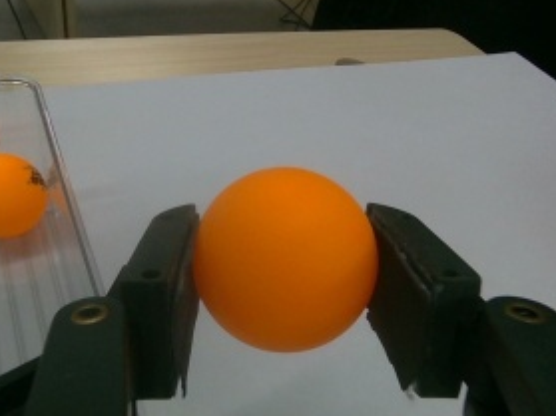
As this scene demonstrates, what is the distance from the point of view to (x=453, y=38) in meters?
0.627

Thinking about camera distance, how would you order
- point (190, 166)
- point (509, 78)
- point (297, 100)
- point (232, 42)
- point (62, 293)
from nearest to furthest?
point (62, 293) < point (190, 166) < point (297, 100) < point (232, 42) < point (509, 78)

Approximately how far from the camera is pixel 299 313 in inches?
3.01

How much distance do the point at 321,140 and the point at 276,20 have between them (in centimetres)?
190.1

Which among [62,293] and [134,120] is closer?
[62,293]

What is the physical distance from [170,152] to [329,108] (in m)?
0.155

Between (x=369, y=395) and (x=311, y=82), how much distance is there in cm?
27.6

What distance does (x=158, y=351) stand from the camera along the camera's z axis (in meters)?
0.071

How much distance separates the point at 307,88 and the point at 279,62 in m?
0.081

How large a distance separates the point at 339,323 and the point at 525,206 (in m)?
0.332

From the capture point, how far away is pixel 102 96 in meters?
0.303

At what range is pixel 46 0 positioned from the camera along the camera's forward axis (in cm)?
129.4

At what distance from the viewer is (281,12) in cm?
212.4

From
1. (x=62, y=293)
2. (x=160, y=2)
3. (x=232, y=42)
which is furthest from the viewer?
(x=160, y=2)

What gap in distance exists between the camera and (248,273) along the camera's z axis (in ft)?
0.245

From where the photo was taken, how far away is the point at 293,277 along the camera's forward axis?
0.072 metres

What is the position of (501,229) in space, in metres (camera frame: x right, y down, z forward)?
(0.161, 0.016, 0.328)

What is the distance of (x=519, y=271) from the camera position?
11.95 inches

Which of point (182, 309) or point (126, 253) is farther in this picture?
point (126, 253)

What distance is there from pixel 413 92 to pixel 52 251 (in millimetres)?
363

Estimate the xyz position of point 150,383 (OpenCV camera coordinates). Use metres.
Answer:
(-0.022, 0.030, 0.072)

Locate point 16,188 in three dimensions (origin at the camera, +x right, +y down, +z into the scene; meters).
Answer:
(-0.120, -0.009, 0.187)
